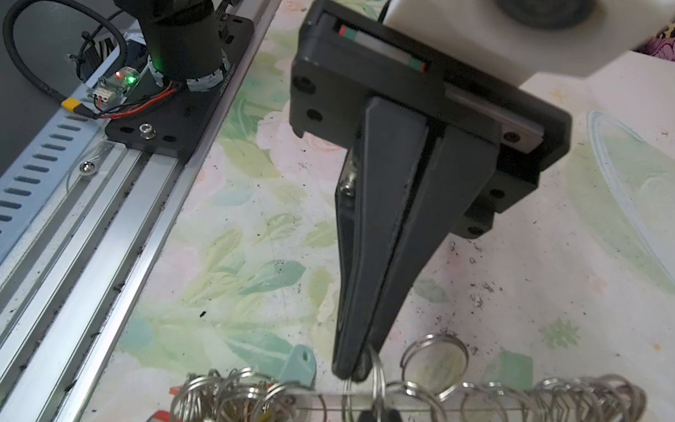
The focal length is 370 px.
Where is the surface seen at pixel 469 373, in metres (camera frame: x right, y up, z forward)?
(0.093, -0.108, 0.252)

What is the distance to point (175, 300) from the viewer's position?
268 mm

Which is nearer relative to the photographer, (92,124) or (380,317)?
(380,317)

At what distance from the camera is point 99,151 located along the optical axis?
1.089 feet

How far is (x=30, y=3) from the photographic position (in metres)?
0.387

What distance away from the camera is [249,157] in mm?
344

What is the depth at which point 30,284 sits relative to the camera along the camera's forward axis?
10.56 inches

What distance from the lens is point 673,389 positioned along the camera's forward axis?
0.834 feet

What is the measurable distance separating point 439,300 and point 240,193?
0.595ft

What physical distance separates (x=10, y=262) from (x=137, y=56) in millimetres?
230

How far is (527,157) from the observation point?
0.138 m

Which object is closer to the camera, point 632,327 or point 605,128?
point 632,327

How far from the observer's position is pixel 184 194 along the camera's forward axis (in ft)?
1.042

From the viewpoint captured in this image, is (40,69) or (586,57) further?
(40,69)

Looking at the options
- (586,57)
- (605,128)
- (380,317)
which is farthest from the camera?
(605,128)

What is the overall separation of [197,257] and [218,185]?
0.211ft

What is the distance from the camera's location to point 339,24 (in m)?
0.124

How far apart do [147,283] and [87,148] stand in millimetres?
135

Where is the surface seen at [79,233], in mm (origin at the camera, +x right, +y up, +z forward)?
(-185, -16, 293)

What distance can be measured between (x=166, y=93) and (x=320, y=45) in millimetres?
285

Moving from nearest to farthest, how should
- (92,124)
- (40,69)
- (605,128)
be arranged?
(92,124), (40,69), (605,128)

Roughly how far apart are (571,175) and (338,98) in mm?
348

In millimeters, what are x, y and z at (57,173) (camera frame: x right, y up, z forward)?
(-217, 27, 319)
